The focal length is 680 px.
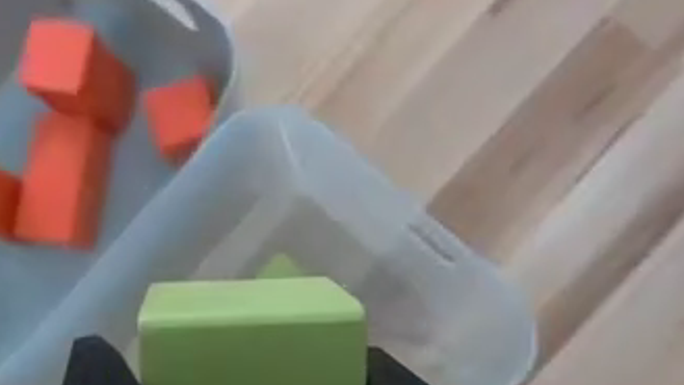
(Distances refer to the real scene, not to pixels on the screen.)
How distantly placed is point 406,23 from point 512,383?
7.46 inches

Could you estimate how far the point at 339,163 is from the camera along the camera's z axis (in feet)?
1.03

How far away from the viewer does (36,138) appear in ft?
1.02

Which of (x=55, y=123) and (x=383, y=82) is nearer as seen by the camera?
(x=55, y=123)

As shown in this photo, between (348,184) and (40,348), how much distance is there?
0.525 ft

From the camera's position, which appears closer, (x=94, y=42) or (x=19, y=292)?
(x=94, y=42)

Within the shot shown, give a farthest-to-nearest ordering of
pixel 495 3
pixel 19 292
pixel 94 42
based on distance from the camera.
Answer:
pixel 495 3
pixel 19 292
pixel 94 42

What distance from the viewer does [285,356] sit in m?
0.09

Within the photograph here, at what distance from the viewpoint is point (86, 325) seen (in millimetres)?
287

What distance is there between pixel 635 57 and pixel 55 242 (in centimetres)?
28.8

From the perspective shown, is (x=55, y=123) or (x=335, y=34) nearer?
(x=55, y=123)

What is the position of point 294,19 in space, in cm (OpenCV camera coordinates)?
(-2.5, -8.7, 35.2)

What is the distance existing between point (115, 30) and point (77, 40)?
0.06m

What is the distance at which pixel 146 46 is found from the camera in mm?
345

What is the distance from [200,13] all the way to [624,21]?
0.666 feet

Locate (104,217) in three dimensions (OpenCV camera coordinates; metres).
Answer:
(-0.119, 0.012, 0.327)

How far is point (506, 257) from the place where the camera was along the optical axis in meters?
0.32

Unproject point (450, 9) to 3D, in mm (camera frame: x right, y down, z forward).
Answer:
(52, -89, 350)

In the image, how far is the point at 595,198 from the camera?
32.6 centimetres

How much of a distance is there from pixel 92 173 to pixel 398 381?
0.26 meters

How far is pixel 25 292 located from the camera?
0.32 metres

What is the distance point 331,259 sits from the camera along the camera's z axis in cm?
31.9

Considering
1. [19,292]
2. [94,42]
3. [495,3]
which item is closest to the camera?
[94,42]
